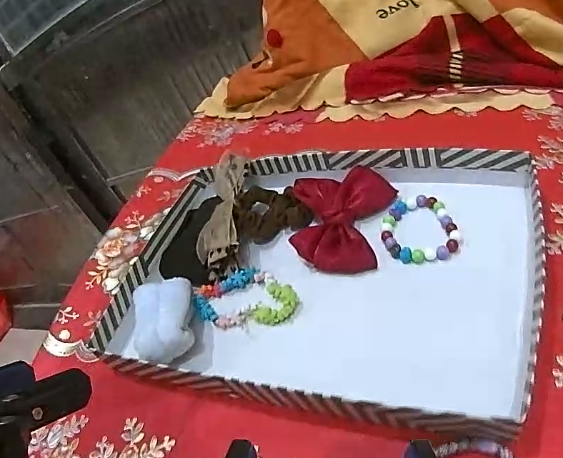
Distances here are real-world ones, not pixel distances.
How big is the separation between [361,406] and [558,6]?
1.866 feet

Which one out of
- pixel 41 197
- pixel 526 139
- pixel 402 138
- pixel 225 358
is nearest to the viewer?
pixel 225 358

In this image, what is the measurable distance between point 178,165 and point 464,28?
1.383ft

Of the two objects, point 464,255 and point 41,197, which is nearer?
point 464,255

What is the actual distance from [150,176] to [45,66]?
0.744 meters

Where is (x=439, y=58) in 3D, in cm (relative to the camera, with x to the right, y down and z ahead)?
(19.0, -22.8, 51.2)

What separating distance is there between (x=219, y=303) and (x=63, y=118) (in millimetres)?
1060

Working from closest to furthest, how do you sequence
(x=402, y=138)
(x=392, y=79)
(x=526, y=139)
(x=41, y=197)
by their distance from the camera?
(x=526, y=139), (x=402, y=138), (x=392, y=79), (x=41, y=197)

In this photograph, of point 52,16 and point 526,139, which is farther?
point 52,16

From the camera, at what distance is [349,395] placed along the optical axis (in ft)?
0.841

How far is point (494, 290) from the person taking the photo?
0.271 meters

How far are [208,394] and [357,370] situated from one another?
0.110m

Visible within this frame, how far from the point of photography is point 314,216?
392 millimetres

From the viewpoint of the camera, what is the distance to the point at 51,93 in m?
1.089

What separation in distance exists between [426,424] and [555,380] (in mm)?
88

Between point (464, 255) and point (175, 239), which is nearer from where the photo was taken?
point (464, 255)

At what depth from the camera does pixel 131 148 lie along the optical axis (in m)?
1.176

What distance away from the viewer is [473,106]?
0.455 meters

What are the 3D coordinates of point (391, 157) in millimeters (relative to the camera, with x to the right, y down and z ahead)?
(93, -65, 374)

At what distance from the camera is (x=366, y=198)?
366 mm

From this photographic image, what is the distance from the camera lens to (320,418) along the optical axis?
0.831 ft

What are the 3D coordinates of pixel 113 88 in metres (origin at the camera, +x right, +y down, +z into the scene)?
(-0.423, -0.378, 1.034)

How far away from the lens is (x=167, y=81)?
3.225ft
